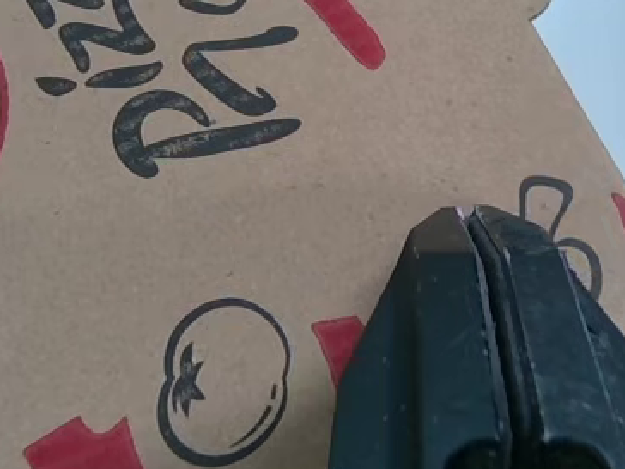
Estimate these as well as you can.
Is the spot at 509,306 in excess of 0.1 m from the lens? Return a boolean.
false

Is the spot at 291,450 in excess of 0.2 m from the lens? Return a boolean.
false

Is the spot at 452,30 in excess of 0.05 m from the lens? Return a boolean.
true

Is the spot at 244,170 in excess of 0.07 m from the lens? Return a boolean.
true

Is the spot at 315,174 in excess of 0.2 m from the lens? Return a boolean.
false

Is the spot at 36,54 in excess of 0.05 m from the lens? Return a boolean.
true

